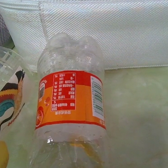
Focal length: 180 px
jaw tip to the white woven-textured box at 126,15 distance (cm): 12.4
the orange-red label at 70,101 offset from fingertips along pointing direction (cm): 3.5
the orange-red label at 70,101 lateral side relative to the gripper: left
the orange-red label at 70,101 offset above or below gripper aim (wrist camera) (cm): up: 0.7
